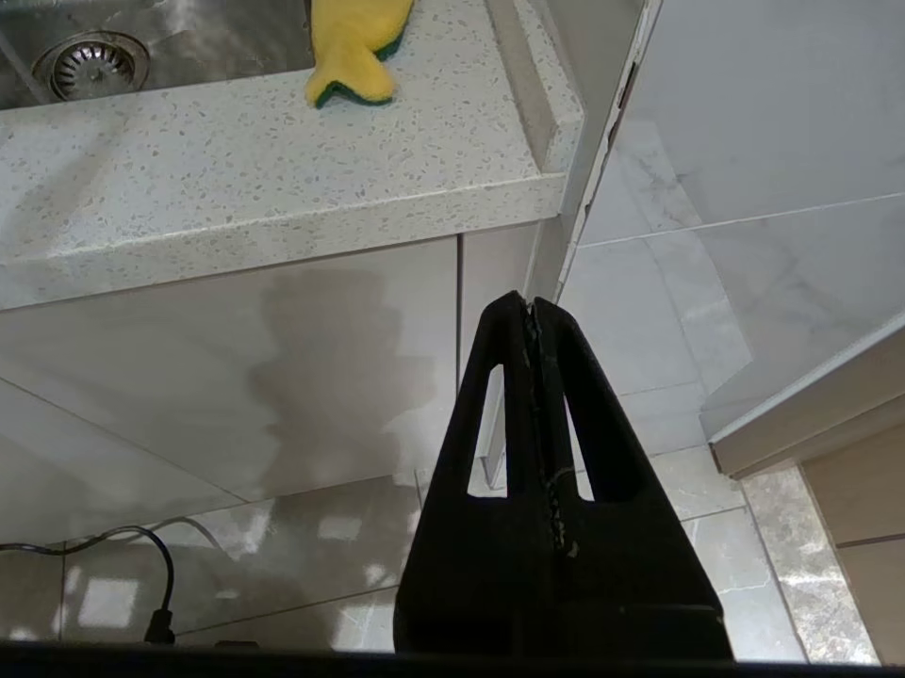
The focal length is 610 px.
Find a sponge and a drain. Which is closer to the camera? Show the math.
Sponge: pixel (348, 62), depth ≈ 31.1 cm
Drain: pixel (96, 67), depth ≈ 60.4 cm
Comparison: 31.1 < 60.4
Closer to the camera: sponge
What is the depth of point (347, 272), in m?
0.386
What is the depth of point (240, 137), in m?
0.315
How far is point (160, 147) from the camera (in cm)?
31.2
